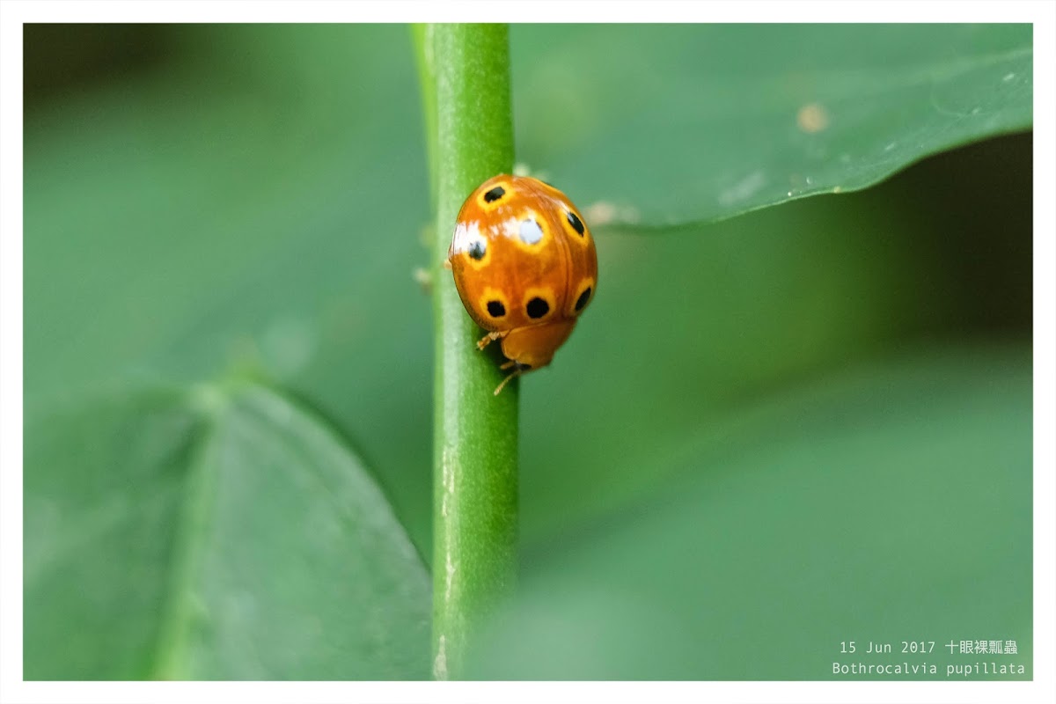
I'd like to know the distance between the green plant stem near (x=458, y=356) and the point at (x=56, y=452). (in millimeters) About 14 mm, straight-line.
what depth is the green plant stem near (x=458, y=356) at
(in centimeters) It's 3.8 cm away.
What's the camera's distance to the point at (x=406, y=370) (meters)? It's roughly 0.054 m from the lens.
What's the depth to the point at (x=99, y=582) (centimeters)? 4.3 cm or so.
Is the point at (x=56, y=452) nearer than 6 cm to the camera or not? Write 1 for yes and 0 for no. 1
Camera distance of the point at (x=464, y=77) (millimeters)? 38 mm or so.
